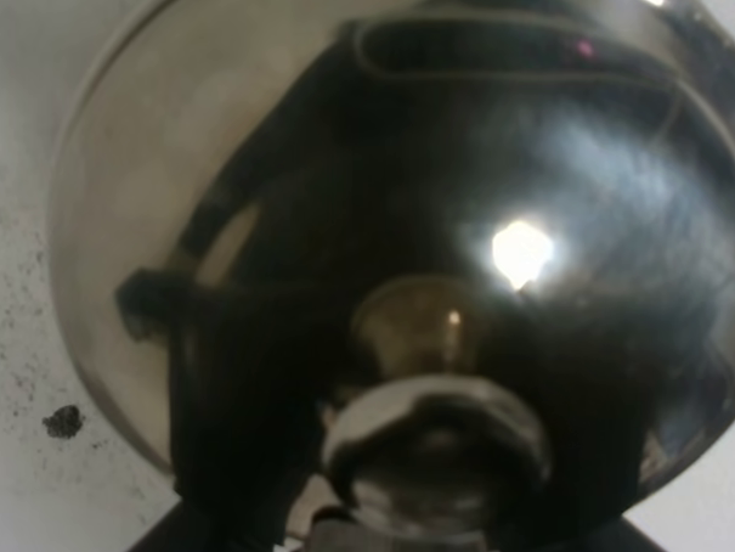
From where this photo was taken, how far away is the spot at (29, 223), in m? I'd estimate 0.167 m.
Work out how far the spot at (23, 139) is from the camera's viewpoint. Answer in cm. 15.9 cm.
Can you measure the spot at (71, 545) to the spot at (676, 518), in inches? I'd say 6.6 in.
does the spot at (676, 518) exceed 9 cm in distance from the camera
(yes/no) yes
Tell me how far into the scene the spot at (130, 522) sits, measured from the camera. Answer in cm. About 20.2 cm.
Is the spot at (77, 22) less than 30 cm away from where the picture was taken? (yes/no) yes
